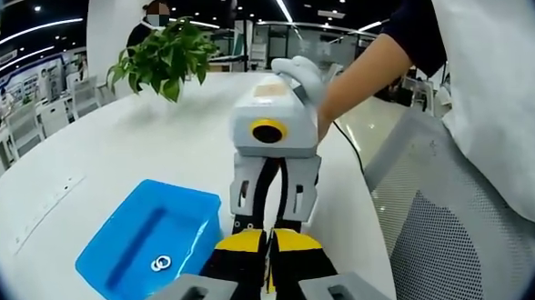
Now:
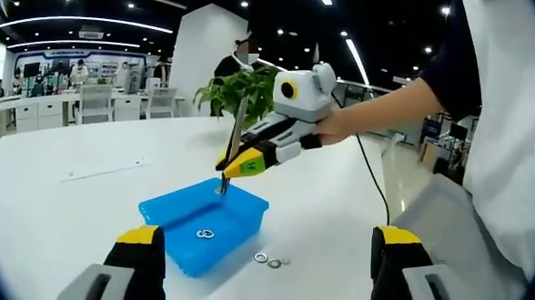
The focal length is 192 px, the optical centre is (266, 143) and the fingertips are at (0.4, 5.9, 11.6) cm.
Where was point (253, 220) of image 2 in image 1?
[209, 223]
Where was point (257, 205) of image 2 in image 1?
[207, 201]
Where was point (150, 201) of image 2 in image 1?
[85, 250]
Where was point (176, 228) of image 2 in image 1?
[126, 271]
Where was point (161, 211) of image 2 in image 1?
[101, 258]
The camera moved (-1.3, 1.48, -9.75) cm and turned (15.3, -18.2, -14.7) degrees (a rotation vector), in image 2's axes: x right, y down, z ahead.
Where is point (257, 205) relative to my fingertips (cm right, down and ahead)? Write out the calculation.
Same point in image 1: (207, 201)
Lens distortion: small
With the camera's turn undone = (207, 201) rotated by (-15.3, 18.2, 14.7) degrees = (246, 247)
Shift in y = 247 - 205 = 42 px
Pixels from centre = 247 - 143 = 104 px
Depth = (focal length × move down - pixels from centre × move ahead) / shift = (192 × 1.48 - 104 × (-9.75)) / 42 = (284.16 - (-1014)) / 42 = 1298.16 / 42 = 30.9 cm
Right of the camera ≈ -1.4 cm
Down from the camera ≈ 10.2 cm
Offset = (right, down, depth) - fingertips = (-1.4, 10.2, 30.9) - (0.4, 5.9, 11.6) = (-1.8, 4.3, 19.3) cm
Between the fingers? no
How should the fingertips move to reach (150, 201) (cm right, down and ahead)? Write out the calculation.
Same point in image 1: (85, 250)
Lens distortion: too large to triangulate
Estimated depth ≈ 22.9 cm
Right of the camera ≈ -16.5 cm
Down from the camera ≈ 8.2 cm
Offset = (right, down, depth) - fingertips = (-16.5, 8.2, 22.9) - (0.4, 5.9, 11.6) = (-16.9, 2.3, 11.3) cm
Between the fingers? no
